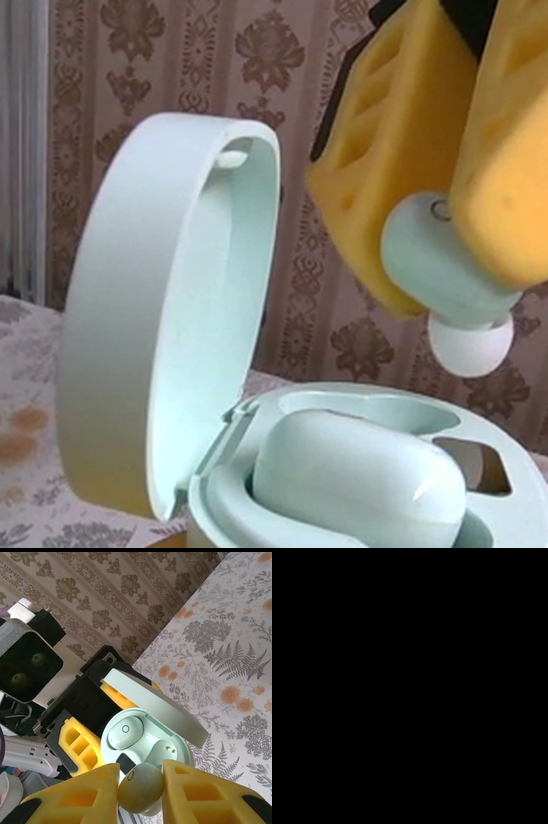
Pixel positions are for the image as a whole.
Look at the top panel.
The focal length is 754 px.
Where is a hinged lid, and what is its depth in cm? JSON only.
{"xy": [151, 323], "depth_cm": 5.7}
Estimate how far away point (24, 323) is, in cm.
74.6
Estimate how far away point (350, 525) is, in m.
0.07
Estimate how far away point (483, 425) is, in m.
0.10
